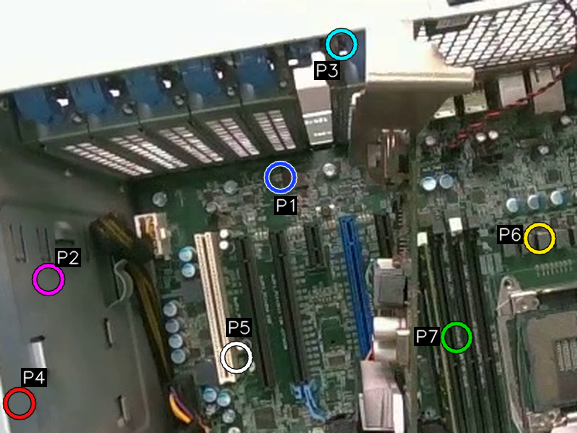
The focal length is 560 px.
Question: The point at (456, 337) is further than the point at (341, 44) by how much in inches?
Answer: 3.8 inches

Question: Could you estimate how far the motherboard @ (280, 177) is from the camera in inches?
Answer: 13.1 inches

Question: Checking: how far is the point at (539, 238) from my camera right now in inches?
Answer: 12.1 inches

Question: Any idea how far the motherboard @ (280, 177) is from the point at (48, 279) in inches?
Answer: 5.6 inches

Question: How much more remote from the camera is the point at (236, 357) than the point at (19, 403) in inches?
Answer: 4.8 inches

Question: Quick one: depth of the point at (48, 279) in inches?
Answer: 9.3 inches

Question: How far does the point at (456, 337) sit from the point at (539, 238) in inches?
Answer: 2.9 inches

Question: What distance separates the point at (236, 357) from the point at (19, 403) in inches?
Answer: 5.5 inches

